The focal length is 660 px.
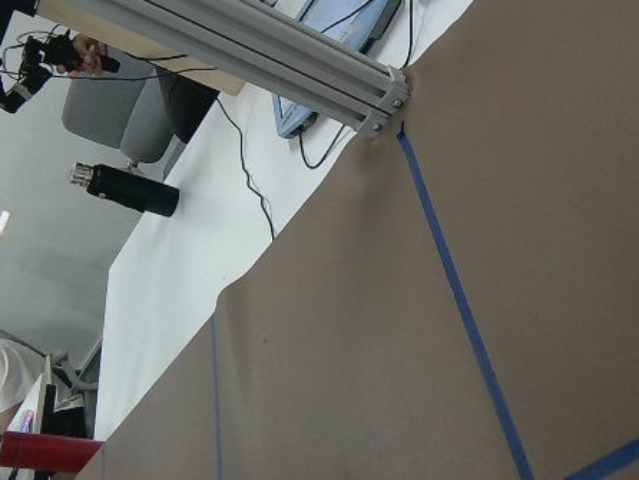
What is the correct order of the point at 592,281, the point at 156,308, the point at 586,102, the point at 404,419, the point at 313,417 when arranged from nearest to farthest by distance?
the point at 592,281, the point at 586,102, the point at 404,419, the point at 313,417, the point at 156,308

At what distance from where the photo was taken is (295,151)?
3.453 feet

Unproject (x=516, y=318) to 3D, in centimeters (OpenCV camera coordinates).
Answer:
(13.4, 5.4, 44.9)

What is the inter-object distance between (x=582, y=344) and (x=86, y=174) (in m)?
1.212

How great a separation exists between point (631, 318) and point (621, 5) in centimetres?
21.8

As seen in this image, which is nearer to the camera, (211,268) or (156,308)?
(211,268)

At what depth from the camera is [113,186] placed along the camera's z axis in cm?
141.8

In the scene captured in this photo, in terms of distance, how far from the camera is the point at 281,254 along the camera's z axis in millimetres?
768

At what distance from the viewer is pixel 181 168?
154.0 cm

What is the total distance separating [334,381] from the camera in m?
0.612

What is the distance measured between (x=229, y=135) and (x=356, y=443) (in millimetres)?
877

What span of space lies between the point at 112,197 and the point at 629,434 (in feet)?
4.103

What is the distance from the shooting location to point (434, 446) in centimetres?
48.4

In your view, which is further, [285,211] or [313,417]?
[285,211]

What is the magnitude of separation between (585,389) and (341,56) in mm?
345

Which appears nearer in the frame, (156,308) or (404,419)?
(404,419)

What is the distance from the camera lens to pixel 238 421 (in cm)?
74.8

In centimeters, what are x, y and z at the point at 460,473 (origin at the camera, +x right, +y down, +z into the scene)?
(9.7, 16.0, 45.6)

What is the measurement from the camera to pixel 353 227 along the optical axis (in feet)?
2.140

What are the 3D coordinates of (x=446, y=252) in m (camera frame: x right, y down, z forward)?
(0.101, 0.010, 0.528)

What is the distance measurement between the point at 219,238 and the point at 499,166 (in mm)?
789

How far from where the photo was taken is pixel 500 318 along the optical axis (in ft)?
1.515

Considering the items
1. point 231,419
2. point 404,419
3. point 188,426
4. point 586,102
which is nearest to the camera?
point 586,102
